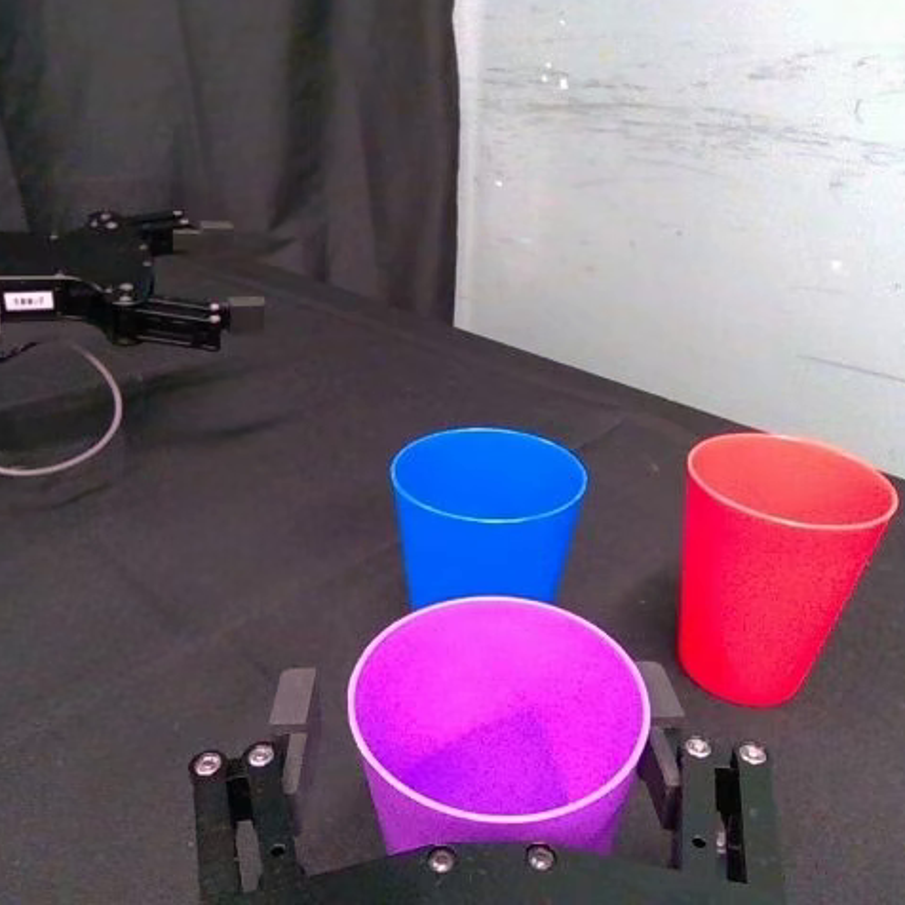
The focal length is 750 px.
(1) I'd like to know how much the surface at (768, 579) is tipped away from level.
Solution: 80°
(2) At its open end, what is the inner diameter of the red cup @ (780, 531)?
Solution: 0.06 m
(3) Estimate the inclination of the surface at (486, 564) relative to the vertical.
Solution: 8°
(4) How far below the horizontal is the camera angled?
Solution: 28°
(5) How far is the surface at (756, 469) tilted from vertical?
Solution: 5°
